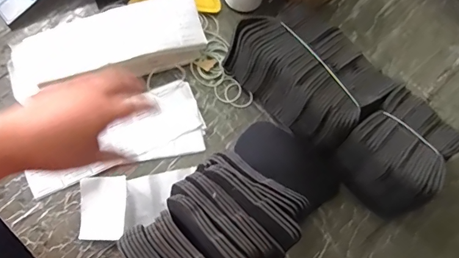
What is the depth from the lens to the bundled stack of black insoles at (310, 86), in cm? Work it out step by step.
Edge pixels: (242, 20), (354, 128)
Physical span across the line of sight ≈ 22.3 cm
Span in pixels = √((354 − 242)² + (128 − 20)²) = 156 px
Focal length ≈ 400 px
Depth = focal length × physical span / span in pixels = 400 × 22.3 / 156 = 57.2 cm
